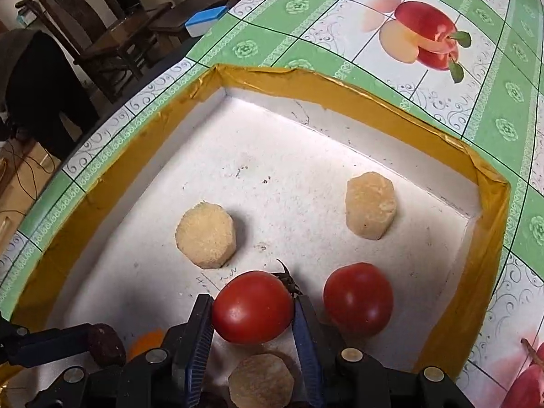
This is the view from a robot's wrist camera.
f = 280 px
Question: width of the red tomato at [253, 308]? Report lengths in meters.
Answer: Approximately 0.033 m.

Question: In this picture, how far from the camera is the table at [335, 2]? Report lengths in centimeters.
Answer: Its depth is about 17.4 cm.

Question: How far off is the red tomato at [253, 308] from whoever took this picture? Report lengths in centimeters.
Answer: Depth: 10.5 cm.

